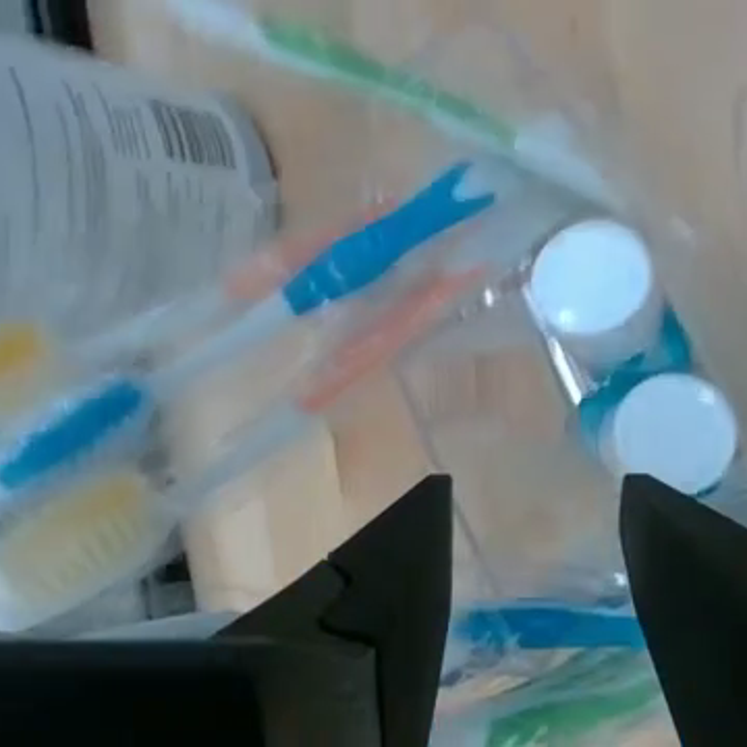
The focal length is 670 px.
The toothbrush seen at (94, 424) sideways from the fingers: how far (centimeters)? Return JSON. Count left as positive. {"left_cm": 7.3}
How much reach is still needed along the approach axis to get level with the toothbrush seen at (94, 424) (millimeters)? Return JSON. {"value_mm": 5}
